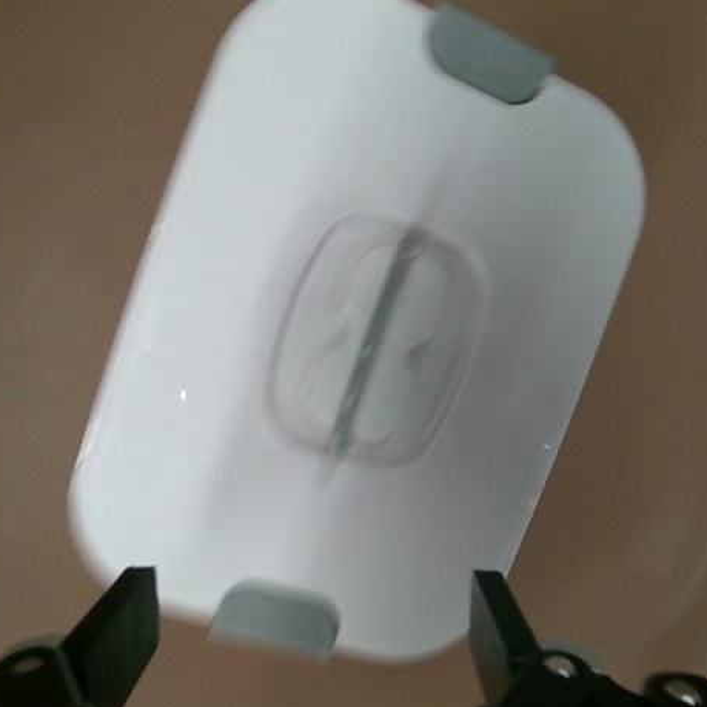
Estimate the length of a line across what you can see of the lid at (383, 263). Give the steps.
Real size ≈ 33.1 cm
Endpoints: (244, 641), (474, 18)
Size in the image = sqrt((474 - 244)^2 + (641 - 18)^2) = 664 px
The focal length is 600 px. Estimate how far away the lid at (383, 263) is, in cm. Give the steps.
Distance from the camera = focal length * real size / size in the image = 600 * 33.1 / 664 = 29.9 cm
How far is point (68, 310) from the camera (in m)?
0.414
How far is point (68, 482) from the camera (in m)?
0.431
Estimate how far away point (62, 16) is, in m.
0.388
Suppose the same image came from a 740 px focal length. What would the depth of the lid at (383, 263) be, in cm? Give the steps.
Distance from the camera = focal length * real size / size in the image = 740 * 33.1 / 664 = 36.9 cm
